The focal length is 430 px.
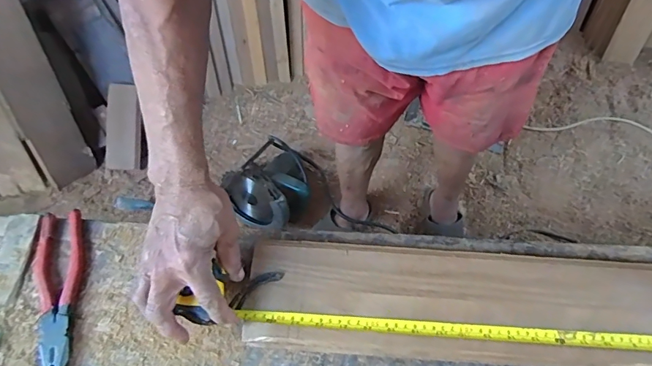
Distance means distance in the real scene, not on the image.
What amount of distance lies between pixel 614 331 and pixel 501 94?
1.256ft

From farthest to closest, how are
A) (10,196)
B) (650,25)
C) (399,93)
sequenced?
(650,25)
(10,196)
(399,93)

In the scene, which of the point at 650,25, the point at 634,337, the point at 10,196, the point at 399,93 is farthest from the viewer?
the point at 650,25

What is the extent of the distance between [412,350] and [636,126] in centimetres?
123.4

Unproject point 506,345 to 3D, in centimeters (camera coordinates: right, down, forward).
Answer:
(18.9, 17.0, 43.8)

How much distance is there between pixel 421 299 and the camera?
0.461m

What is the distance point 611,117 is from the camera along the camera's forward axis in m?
1.268

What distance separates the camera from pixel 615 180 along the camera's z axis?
47.67 inches

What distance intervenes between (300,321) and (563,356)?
0.921 feet

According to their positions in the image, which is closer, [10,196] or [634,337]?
[634,337]

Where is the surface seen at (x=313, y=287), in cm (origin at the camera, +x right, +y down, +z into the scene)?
(-1.3, 11.5, 47.2)

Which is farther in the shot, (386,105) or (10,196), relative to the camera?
(10,196)

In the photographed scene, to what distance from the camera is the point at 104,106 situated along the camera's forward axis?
1.179 m

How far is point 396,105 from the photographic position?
77.4cm

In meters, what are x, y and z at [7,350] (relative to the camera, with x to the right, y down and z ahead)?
(-0.339, 0.180, 0.477)

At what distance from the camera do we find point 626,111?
1287 mm

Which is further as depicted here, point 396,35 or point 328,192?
point 328,192

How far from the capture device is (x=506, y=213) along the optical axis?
1189 mm

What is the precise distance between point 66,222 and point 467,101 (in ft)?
1.937

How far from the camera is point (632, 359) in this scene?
435 millimetres

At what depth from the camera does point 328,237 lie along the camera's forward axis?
1.748 feet

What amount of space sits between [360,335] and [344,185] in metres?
0.596

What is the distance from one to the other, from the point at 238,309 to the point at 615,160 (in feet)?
4.034
